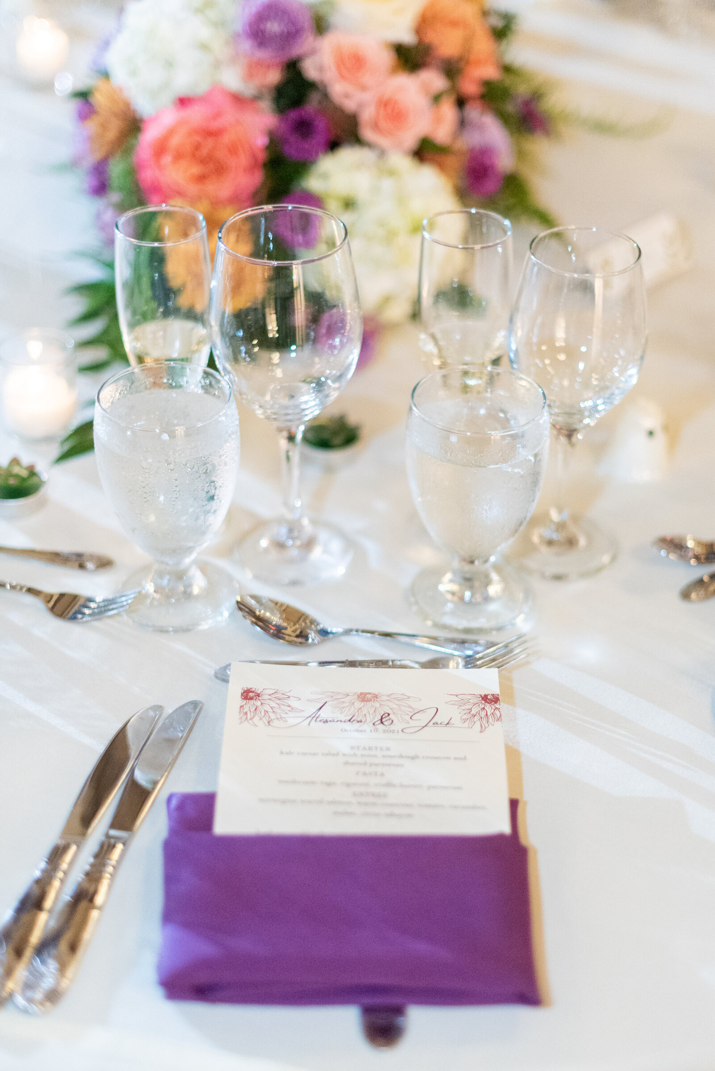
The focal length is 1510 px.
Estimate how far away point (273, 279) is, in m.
0.807
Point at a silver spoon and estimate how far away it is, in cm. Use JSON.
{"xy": [317, 633], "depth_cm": 83.1}
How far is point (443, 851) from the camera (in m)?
0.690
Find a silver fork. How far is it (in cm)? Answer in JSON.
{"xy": [442, 661], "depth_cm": 80.8}
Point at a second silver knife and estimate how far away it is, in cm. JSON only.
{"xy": [104, 867], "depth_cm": 69.2}
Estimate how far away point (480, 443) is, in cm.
78.2
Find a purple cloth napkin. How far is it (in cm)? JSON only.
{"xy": [342, 915], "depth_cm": 66.5}
